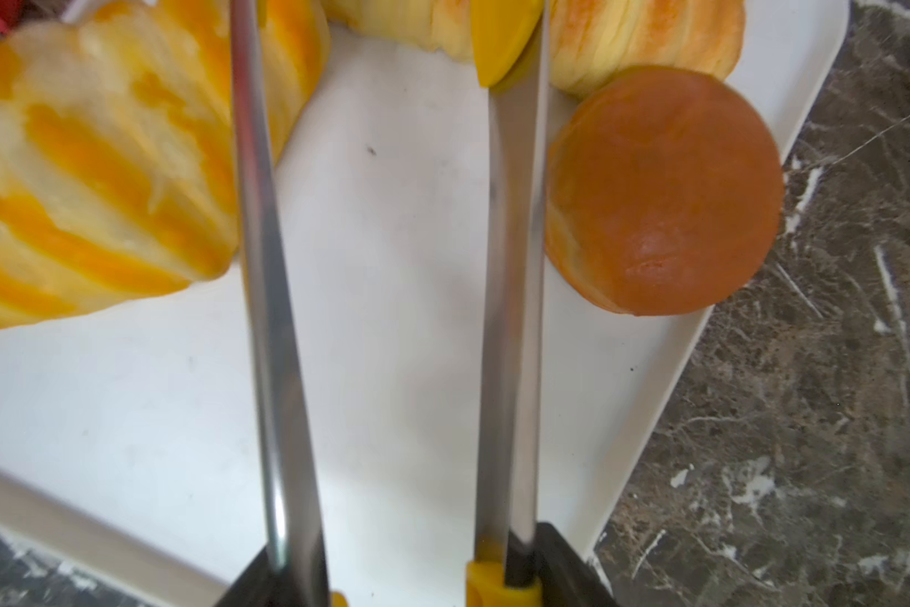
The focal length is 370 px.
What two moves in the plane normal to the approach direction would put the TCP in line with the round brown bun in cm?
8.8 cm right / 7.9 cm up.

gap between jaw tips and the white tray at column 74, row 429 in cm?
13.8 cm.

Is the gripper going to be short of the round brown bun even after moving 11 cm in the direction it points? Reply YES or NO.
NO.

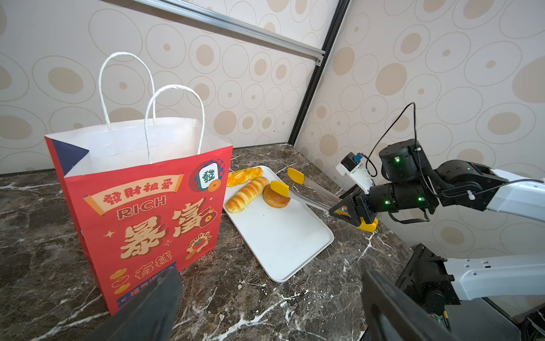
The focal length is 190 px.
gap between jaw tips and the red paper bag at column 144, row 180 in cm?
20.4 cm.

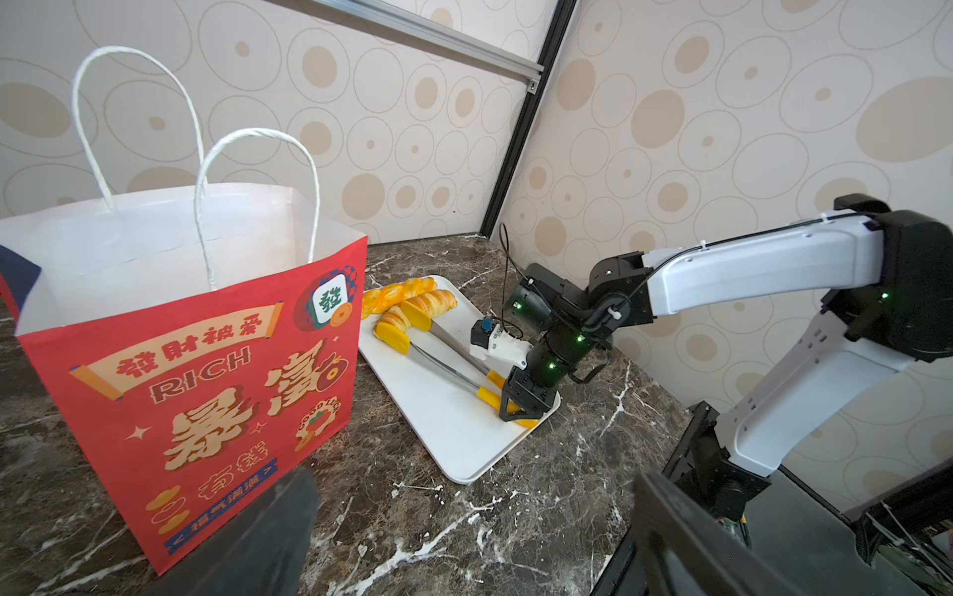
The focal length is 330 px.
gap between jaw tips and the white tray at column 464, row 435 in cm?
42.2 cm.

